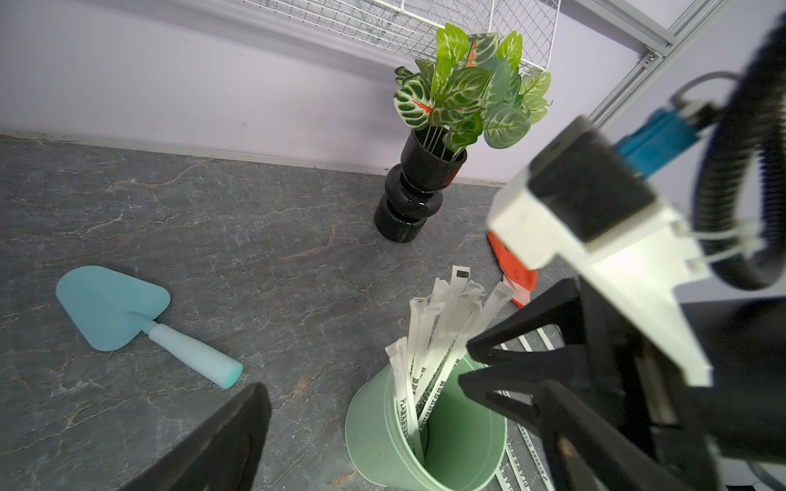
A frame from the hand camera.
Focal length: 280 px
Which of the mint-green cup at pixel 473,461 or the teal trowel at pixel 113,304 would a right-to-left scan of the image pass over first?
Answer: The mint-green cup.
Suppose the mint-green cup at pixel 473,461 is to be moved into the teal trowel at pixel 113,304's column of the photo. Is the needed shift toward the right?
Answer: No.
